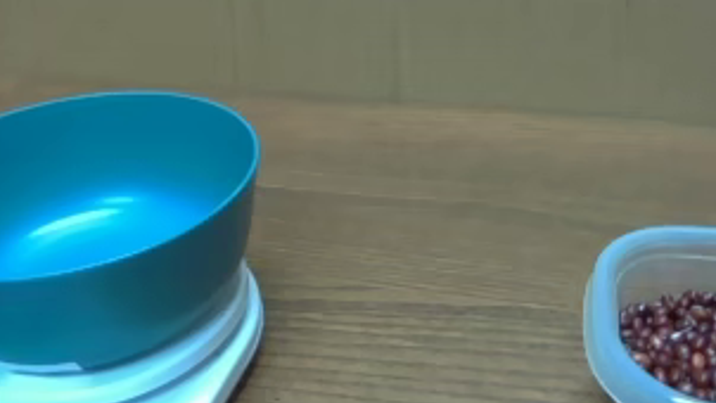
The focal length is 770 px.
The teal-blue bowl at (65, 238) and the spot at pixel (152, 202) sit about 5cm from each other.
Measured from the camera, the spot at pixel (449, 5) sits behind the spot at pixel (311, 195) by 8cm.
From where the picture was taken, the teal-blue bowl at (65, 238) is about 41cm away.
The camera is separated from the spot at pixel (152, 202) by 42cm.
